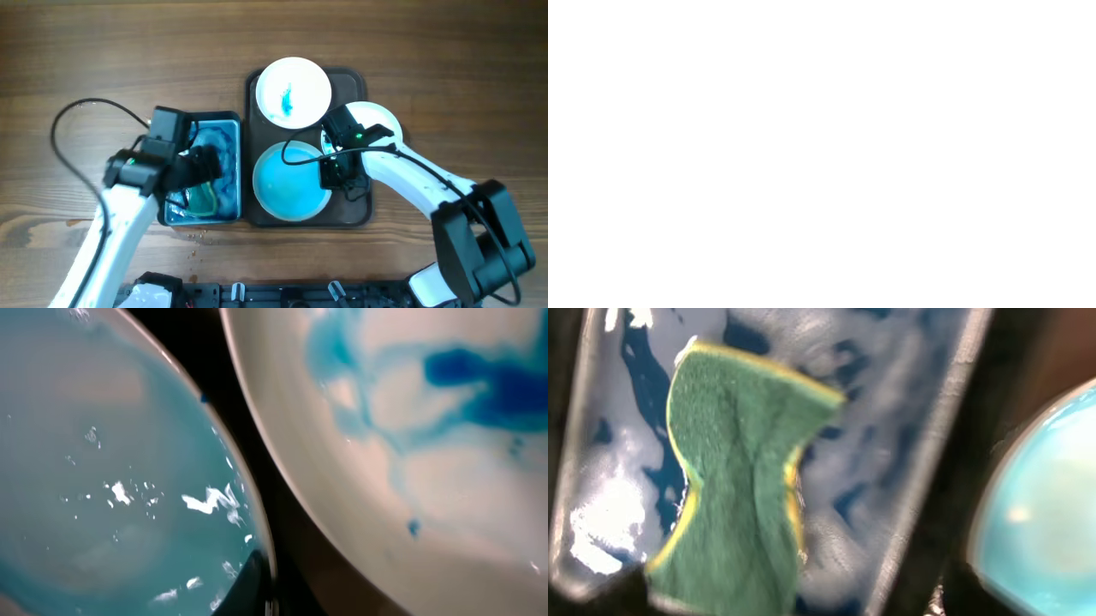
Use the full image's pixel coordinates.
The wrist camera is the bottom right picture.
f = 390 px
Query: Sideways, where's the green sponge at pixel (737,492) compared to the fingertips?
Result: 24mm to the left
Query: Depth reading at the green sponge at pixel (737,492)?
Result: 161mm
